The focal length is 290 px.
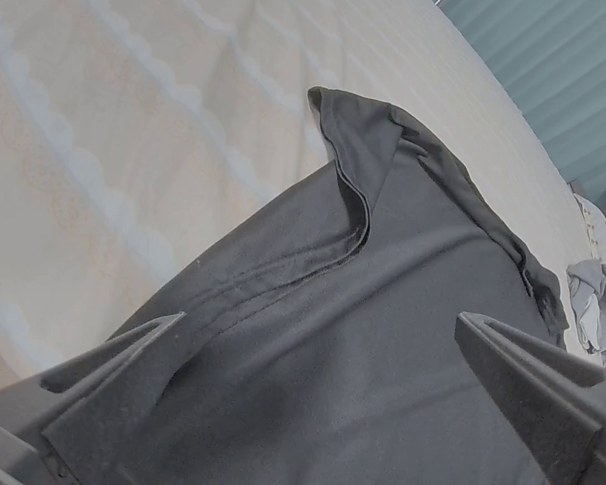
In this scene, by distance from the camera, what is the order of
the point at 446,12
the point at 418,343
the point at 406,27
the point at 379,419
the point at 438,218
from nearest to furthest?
the point at 379,419 → the point at 418,343 → the point at 438,218 → the point at 406,27 → the point at 446,12

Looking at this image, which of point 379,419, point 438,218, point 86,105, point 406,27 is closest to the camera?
point 86,105

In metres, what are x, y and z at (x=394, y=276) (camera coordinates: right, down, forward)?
(0.068, 0.027, 0.214)

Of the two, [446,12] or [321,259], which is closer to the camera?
[321,259]

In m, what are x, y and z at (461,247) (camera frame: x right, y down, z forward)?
(0.168, 0.010, 0.286)

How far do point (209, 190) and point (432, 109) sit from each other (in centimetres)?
35.4

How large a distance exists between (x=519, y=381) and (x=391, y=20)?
1.946 feet

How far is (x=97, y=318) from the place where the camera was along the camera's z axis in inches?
4.63

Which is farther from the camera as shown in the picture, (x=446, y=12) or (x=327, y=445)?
(x=446, y=12)

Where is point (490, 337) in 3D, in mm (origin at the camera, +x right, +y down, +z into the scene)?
(50, 28, 70)

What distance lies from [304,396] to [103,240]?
0.128 meters

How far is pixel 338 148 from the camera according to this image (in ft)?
0.712

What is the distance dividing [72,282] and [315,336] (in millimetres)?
126

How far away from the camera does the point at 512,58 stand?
3.437 feet

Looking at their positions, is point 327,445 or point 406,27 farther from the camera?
point 406,27

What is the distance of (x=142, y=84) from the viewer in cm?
15.0

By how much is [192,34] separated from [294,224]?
0.166m

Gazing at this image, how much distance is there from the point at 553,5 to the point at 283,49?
157.0cm

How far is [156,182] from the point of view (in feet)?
0.476

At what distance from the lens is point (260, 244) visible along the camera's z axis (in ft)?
0.543

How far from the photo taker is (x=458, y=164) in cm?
31.0

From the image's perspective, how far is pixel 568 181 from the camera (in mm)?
1304

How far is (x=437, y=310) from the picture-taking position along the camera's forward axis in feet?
0.763
